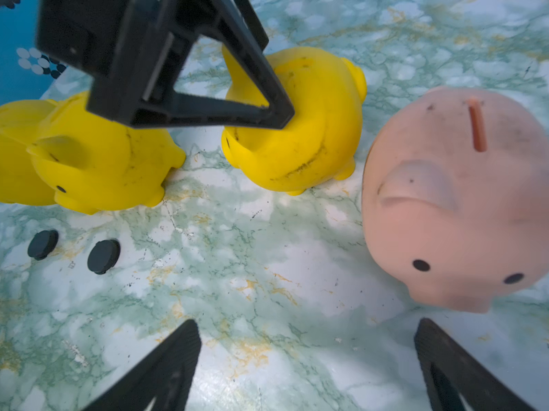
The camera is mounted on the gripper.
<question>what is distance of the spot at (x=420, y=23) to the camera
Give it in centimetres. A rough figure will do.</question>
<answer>26 cm.</answer>
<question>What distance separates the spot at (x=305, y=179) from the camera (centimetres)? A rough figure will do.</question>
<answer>18 cm.</answer>
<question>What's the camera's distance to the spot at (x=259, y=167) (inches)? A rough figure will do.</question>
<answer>7 in.</answer>
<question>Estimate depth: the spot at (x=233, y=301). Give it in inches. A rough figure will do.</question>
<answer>8 in.</answer>
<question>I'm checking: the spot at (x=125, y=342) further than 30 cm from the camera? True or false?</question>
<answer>False.</answer>
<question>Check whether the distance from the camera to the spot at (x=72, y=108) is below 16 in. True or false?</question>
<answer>True.</answer>
